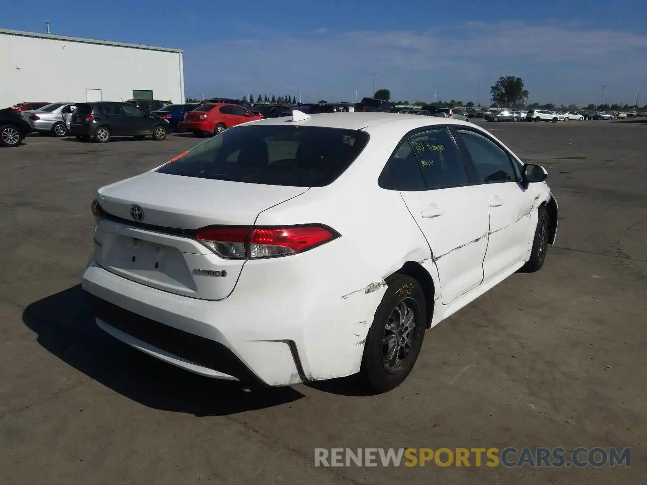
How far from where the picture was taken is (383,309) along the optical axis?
313cm

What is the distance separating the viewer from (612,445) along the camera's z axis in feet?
9.64

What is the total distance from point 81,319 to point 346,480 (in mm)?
2730

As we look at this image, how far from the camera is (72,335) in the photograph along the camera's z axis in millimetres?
4141

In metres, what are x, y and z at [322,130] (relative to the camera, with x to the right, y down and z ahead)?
(0.00, -0.75, 3.71)

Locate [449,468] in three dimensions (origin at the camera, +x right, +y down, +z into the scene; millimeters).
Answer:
(626, 1124, 2756)

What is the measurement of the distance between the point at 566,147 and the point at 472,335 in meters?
19.7

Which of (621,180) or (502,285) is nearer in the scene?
(502,285)

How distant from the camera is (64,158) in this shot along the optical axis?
15.5 m

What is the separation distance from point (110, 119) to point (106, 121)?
0.53 ft

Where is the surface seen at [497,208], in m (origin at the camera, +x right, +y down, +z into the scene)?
(1.37, -0.27, 4.38)

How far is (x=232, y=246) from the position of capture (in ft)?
8.99

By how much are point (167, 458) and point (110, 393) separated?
810mm

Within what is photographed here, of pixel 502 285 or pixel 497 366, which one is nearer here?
pixel 497 366

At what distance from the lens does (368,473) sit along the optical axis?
2.71m

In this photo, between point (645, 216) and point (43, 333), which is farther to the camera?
point (645, 216)

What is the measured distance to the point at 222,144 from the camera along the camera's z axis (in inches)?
156

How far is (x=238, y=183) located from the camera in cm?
319

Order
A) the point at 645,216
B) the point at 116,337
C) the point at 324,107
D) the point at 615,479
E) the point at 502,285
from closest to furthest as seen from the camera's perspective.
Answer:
the point at 615,479 < the point at 116,337 < the point at 502,285 < the point at 645,216 < the point at 324,107

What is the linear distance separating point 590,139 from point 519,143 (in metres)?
4.97

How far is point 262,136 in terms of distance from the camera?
390 centimetres

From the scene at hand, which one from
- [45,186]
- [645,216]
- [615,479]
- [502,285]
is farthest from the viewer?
[45,186]

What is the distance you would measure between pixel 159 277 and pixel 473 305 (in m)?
2.90
